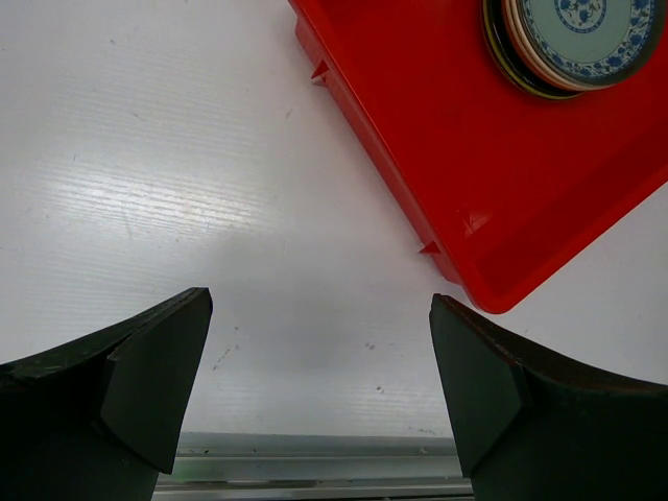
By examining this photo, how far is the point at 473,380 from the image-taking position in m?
0.102

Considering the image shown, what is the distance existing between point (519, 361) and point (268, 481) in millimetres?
336

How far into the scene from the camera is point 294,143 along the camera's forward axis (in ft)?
1.116

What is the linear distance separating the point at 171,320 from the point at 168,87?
260 millimetres

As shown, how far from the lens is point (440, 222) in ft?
0.973

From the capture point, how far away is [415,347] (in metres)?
0.376

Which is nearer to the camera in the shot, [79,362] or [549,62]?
[79,362]

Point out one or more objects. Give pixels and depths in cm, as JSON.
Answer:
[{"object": "bin", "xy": [470, 157], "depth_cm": 37.7}]

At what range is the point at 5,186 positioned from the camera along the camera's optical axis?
29.0cm

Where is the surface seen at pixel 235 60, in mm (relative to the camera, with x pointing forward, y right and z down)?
(325, -79, -155)

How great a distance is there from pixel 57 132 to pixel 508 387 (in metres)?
0.340

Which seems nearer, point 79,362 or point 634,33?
point 79,362

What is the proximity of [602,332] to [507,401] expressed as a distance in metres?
0.430

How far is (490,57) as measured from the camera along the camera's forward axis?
0.378 m

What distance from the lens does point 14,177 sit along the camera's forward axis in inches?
11.46

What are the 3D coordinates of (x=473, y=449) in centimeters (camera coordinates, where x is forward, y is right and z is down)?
(10.3, 3.5, 4.9)

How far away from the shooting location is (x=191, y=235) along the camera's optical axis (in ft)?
1.058

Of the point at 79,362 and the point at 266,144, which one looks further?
the point at 266,144
